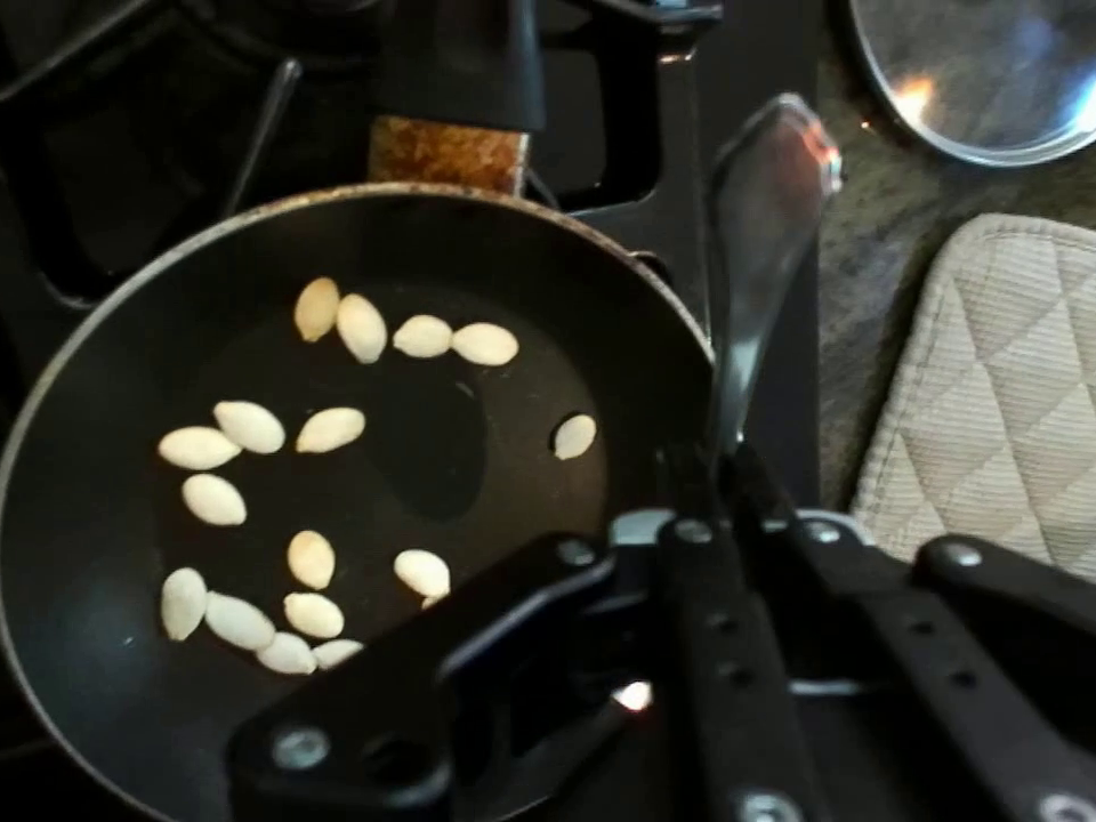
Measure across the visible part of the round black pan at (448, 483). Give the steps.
Real span ~ 18.6 cm
Edges: (14, 671), (598, 235)
Span in pixels = sqrt((598 - 14)**2 + (671 - 235)**2) = 729 px
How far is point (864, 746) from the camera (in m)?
0.087
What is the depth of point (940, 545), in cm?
12.2
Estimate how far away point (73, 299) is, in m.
0.247
